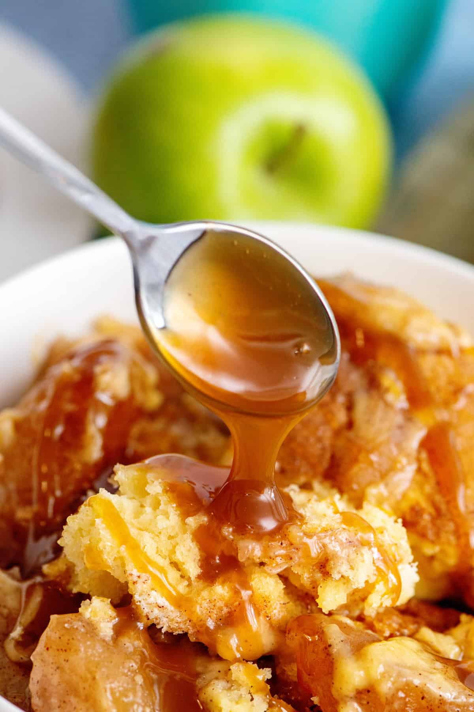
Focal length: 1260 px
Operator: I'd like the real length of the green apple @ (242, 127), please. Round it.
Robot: 8 cm
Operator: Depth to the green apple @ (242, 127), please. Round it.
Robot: 33 cm
